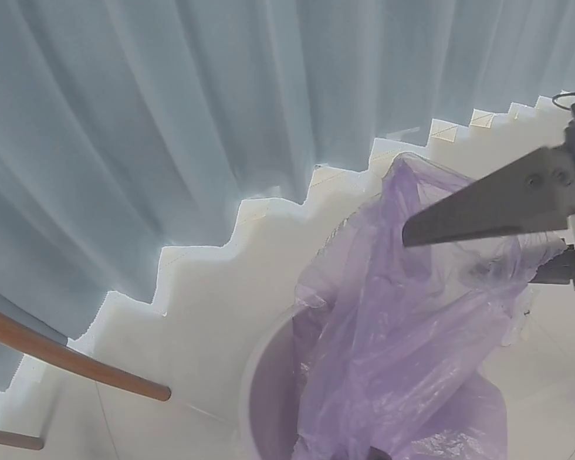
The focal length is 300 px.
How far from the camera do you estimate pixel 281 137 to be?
579 mm

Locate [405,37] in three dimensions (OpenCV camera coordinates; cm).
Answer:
(22.7, -42.2, 58.2)

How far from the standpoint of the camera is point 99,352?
581mm

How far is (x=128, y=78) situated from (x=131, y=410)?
1.779 feet

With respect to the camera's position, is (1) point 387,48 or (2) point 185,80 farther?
(1) point 387,48

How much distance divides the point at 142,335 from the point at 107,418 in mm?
178

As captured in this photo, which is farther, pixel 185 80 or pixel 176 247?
pixel 176 247

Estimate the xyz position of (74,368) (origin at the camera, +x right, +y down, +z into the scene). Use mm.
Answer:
(-272, 153, 321)

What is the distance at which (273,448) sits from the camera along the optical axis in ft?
0.784

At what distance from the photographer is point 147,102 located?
410 mm

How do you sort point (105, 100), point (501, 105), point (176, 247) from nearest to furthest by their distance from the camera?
point (105, 100) < point (176, 247) < point (501, 105)

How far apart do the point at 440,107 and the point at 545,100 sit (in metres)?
0.697

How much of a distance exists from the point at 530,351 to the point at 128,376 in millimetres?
676

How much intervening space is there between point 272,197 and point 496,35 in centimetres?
73.3

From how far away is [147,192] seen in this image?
0.560 m

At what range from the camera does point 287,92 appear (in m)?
0.518

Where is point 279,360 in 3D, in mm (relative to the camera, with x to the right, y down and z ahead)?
(-11, 132, 294)

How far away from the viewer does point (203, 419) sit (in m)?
0.455

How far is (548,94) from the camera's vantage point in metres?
0.913

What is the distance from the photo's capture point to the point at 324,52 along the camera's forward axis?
1.776 ft

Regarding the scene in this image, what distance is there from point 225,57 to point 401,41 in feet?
1.227

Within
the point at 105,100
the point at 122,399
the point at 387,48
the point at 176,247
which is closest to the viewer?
the point at 105,100

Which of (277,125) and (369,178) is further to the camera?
(369,178)
